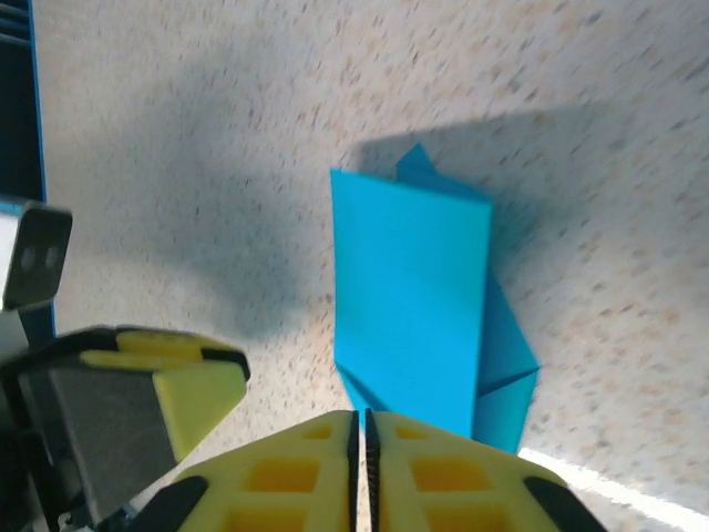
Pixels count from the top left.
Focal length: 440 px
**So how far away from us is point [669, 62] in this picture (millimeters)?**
119

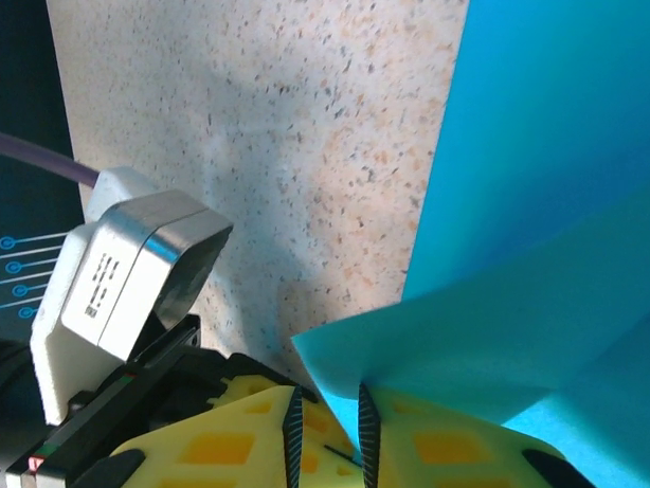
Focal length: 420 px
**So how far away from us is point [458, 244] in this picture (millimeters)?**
100

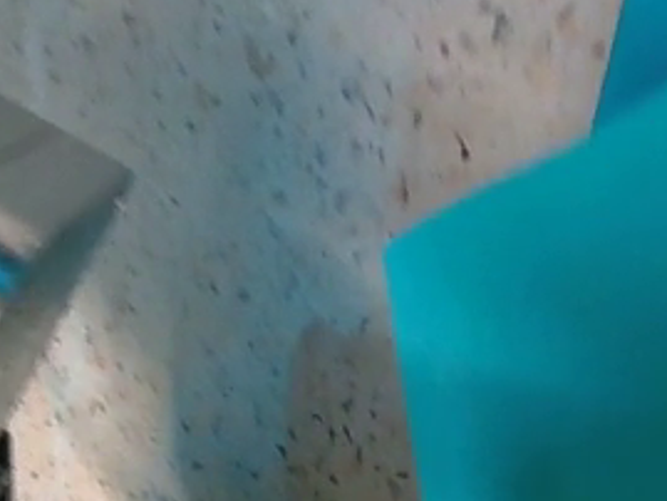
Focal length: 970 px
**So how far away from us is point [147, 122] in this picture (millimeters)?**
179

